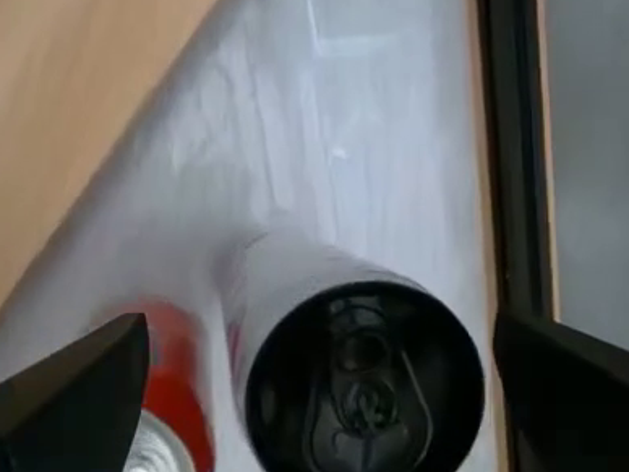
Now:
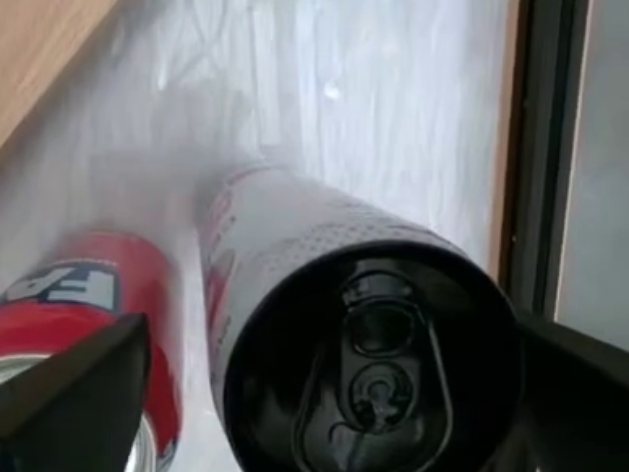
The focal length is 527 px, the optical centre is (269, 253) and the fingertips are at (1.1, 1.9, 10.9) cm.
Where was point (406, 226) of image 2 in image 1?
[374, 269]
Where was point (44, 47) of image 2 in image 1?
[82, 155]
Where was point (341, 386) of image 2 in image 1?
[335, 401]
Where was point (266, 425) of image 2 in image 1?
[286, 443]
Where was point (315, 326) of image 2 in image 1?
[311, 357]
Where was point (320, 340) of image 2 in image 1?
[315, 365]
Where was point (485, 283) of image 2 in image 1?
[442, 309]
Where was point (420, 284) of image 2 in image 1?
[390, 314]
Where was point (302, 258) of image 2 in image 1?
[294, 301]
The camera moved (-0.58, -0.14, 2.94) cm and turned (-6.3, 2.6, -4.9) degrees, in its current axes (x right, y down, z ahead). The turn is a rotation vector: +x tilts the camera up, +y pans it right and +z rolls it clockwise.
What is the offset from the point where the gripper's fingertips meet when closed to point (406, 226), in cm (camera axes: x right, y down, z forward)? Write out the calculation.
Same point in image 1: (374, 269)
Lens distortion: small
With the camera's turn undone = (374, 269) rotated by (6.3, -2.6, 4.9) degrees = (350, 219)
Disparity in x = 350 − 406 = -56 px
Pixels from centre = 350 − 269 = 81 px
Depth = (focal length × move right − pixels from centre × move ahead) / disparity = (527 × (-0.58) − 81 × 2.94) / (-56) = (-305.66 − 238.14) / (-56) = -543.8 / (-56) = 9.7 cm
Right of the camera = (x − centre x) × depth / focal length = (406 − 269) × 9.7 / 527 = 2.5 cm
Down from the camera = (y − centre y) × depth / focal length = (226 − 253) × 9.7 / 527 = -0.5 cm
Offset = (right, down, depth) − fingertips = (2.5, -0.5, 9.7) − (1.1, 1.9, 10.9) = (1.4, -2.4, -1.2) cm
Is that point where the fingertips would close? no
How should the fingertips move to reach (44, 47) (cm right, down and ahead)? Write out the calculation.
Same point in image 1: (82, 155)
Lens distortion: small
With the camera's turn undone = (82, 155) rotated by (6.3, -2.6, 4.9) degrees = (61, 74)
Disparity in y = 74 − 47 = 27 px
Pixels from centre = 74 − 253 = -179 px
Depth = (focal length × move down − pixels from centre × move ahead) / disparity = (527 × (-0.14) − (-179) × 2.94) / 27 = (-73.78 − (-526.26)) / 27 = 452.48 / 27 = 16.8 cm
Right of the camera = (x − centre x) × depth / focal length = (44 − 269) × 16.8 / 527 = -7.2 cm
Down from the camera = (y − centre y) × depth / focal length = (47 − 253) × 16.8 / 527 = -6.6 cm
Offset = (right, down, depth) − fingertips = (-7.2, -6.6, 16.8) − (1.1, 1.9, 10.9) = (-8.3, -8.5, 5.9) cm
Is that point where the fingertips would close? no
